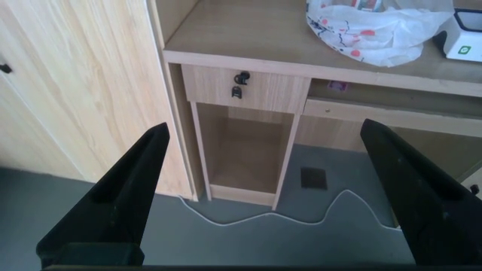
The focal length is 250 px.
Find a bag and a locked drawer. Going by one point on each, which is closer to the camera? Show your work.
Bag: pixel (379, 38), depth ≈ 49.8 cm
Locked drawer: pixel (221, 86), depth ≈ 57.9 cm
Compare the depths: 49.8 < 57.9
Answer: bag
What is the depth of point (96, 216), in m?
0.077
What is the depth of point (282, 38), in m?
0.568
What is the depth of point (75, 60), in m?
0.573
